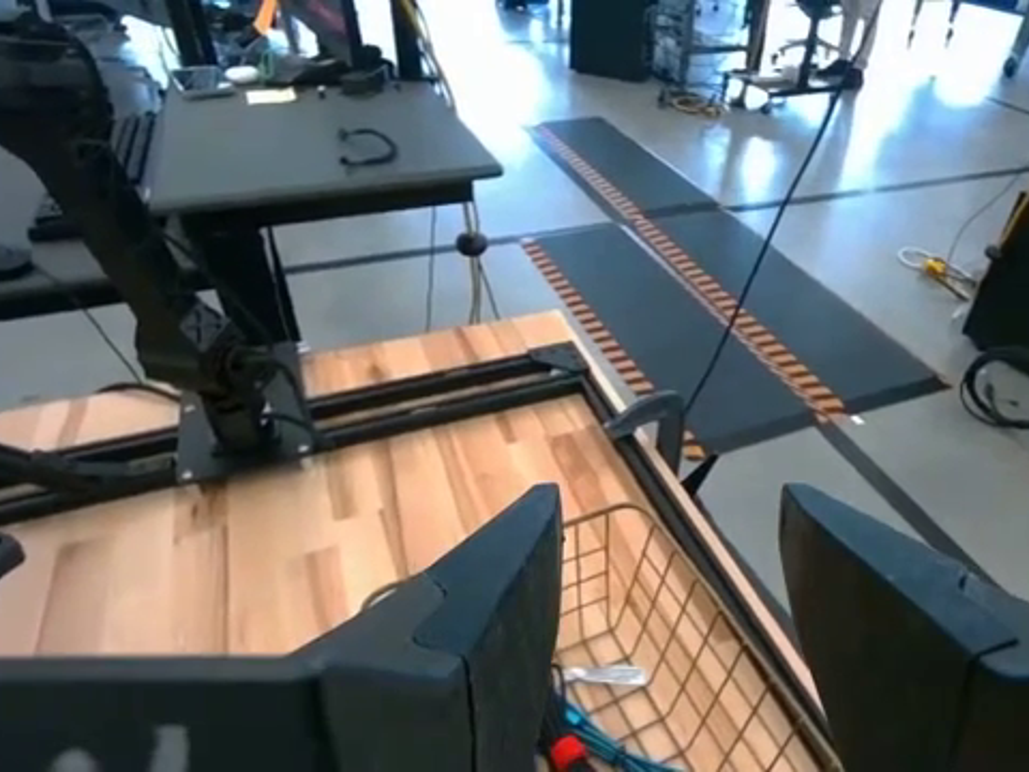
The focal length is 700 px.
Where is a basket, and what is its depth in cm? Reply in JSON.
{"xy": [712, 719], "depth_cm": 53.0}
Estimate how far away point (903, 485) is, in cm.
194.0
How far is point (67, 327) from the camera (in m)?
2.178
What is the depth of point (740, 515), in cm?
181.1
